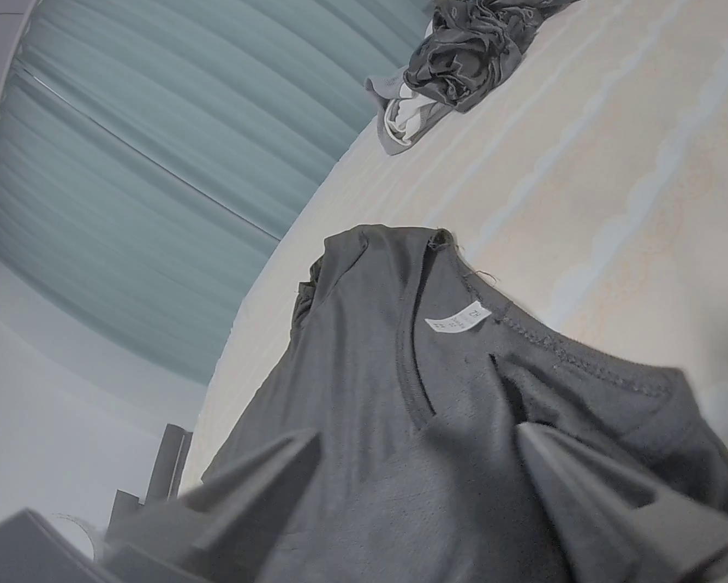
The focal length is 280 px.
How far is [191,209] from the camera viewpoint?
1579mm

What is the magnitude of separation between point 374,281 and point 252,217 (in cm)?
161.1

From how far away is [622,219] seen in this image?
9.2 centimetres

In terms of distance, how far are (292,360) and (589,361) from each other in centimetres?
31.5

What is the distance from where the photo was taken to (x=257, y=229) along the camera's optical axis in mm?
1694

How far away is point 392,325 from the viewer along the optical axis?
0.655 feet

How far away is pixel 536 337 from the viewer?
0.346ft

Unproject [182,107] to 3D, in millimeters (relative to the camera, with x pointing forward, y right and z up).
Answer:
(1253, -1021, 970)

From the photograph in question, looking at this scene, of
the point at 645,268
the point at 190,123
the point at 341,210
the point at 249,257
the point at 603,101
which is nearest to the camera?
the point at 645,268

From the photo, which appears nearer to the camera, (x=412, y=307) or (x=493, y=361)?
(x=493, y=361)

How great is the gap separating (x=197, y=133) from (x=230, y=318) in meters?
1.261

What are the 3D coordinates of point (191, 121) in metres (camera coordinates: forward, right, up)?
(1.306, -0.977, 0.905)

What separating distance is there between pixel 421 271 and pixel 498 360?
0.339 feet

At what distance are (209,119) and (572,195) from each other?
5.797 ft

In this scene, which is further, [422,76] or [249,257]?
[249,257]

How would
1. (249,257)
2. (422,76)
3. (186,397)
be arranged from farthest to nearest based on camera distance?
(186,397)
(249,257)
(422,76)

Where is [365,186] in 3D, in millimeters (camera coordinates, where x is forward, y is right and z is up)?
(494, 0, 188)

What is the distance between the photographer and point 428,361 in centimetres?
15.6

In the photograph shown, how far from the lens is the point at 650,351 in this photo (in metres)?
0.064

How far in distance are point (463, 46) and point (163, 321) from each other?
2439mm

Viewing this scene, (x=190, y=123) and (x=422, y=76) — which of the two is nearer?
(x=422, y=76)

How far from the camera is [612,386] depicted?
70 mm

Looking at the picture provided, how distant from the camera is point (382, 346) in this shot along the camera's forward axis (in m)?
0.196
